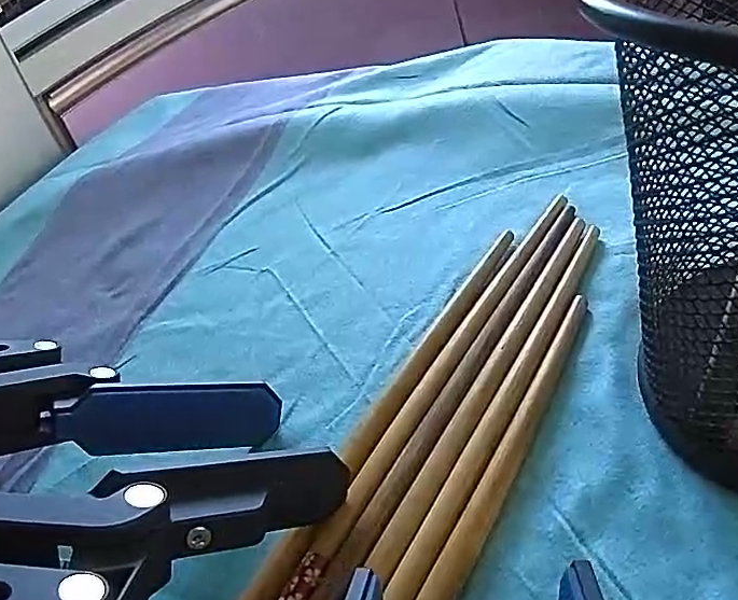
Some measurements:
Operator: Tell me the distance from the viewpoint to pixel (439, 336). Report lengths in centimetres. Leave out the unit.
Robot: 17.5
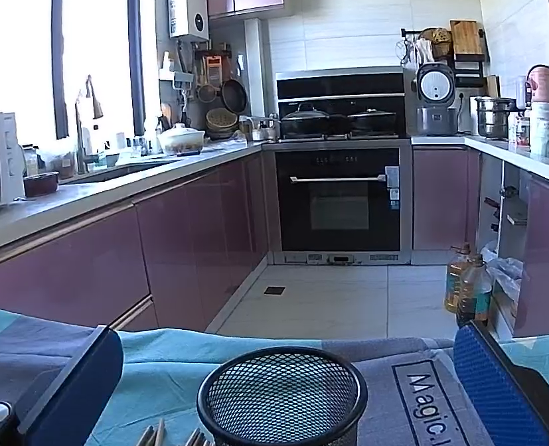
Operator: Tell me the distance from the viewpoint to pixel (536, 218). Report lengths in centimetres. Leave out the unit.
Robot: 109.4
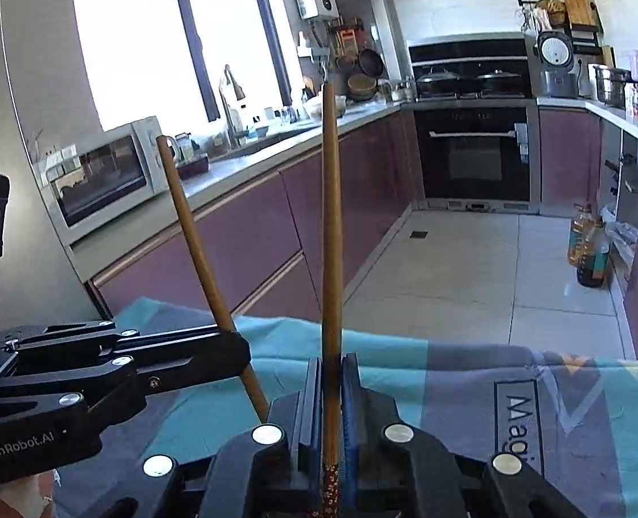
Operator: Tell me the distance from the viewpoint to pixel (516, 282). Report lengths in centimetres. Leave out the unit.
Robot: 147.5
